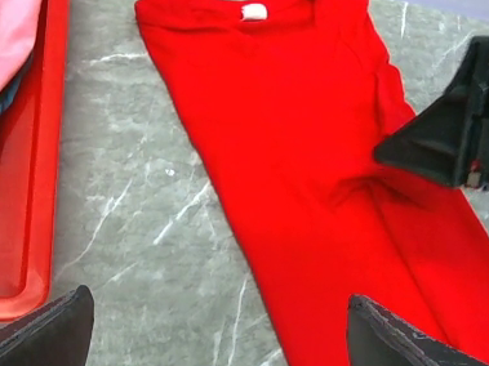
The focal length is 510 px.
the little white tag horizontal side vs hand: Right.
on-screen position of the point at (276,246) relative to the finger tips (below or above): Above.
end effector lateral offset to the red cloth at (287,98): Right 4.8 cm.
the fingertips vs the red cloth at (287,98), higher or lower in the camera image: Lower.
